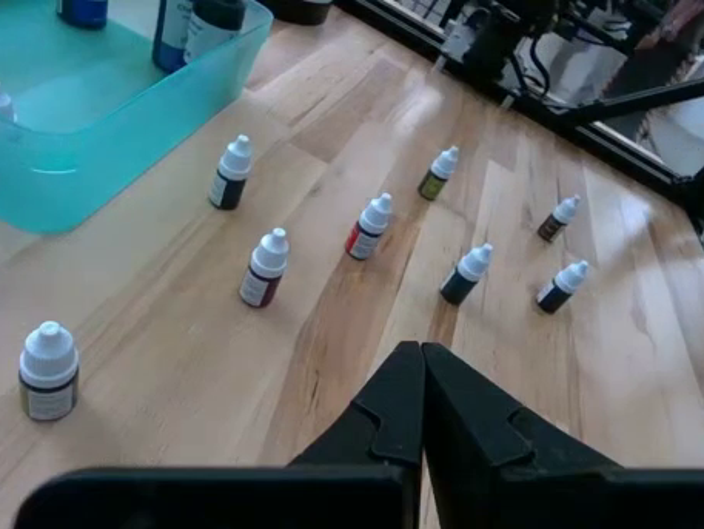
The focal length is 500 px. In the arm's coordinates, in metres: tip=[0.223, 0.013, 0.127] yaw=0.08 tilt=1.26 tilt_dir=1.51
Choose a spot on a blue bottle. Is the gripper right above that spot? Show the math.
Blue bottle: pixel (170, 33)
Where the gripper would land: below the image
Offset right in the image: about -0.149 m
Offset up in the image: about 0.321 m
Image right, in the arm's axes = (cos(yaw), sin(yaw)) = (cos(0.08), sin(0.08)) = (0.997, 0.080)
Image up, in the arm's axes = (-sin(yaw), cos(yaw)) = (-0.080, 0.997)
Move = offset right * image right + offset up * image up = -0.149 * (0.997, 0.080) + 0.321 * (-0.080, 0.997) = (-0.174, 0.308) m
New position = tip + move = (0.223, 0.013) + (-0.174, 0.308) = (0.049, 0.321) m
Distance to move = sqrt((-0.174)^2 + 0.308^2) = 0.354 m
Lined up (within 0.02 m)? 0.354 >= 0.02, so no
